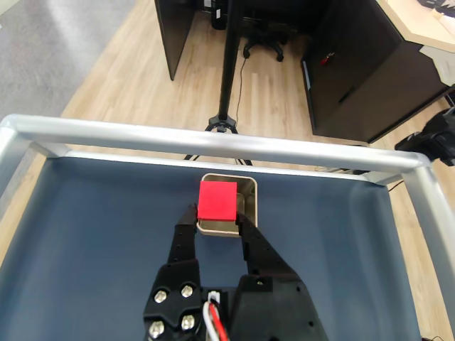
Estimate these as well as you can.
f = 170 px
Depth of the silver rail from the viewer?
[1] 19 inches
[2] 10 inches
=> 2
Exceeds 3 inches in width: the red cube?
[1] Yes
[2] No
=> 2
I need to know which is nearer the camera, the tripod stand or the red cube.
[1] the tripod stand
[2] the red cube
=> 2
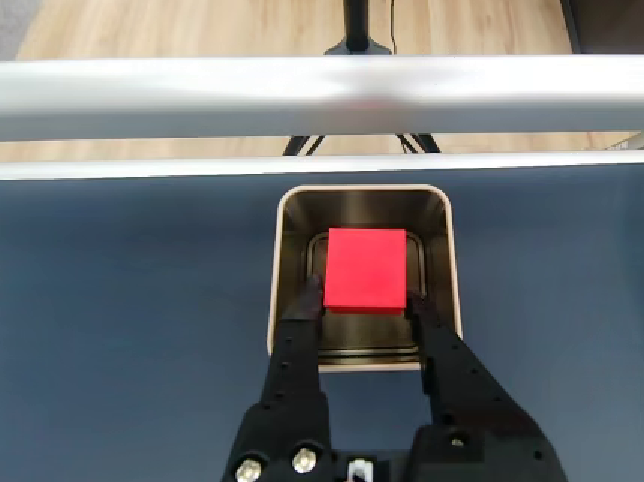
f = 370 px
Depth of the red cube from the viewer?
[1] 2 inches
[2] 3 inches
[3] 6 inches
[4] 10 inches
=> 3
